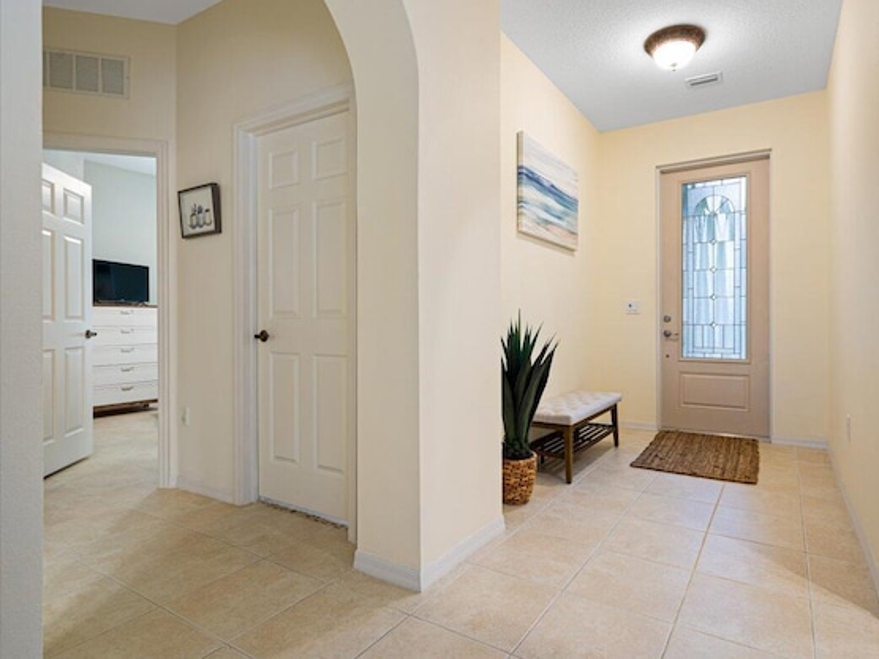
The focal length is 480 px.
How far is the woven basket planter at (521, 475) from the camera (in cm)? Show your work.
Edges: (520, 459), (520, 506)
True size ≈ 24.1 cm
Size in the image = 506 - 459 = 47 px
Distance = focal length × true size / size in the image = 480 × 24.1 / 47 = 246.1 cm
